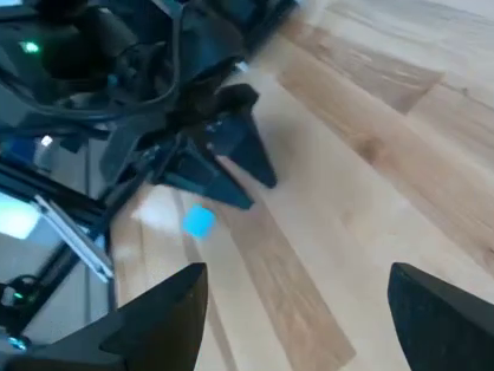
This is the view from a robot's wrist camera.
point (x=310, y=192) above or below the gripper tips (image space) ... above
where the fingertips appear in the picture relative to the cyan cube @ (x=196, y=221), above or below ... below
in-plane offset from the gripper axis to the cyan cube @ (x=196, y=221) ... 3.3 in to the left; 3.7 in down
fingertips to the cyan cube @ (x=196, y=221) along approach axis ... 11.4 in
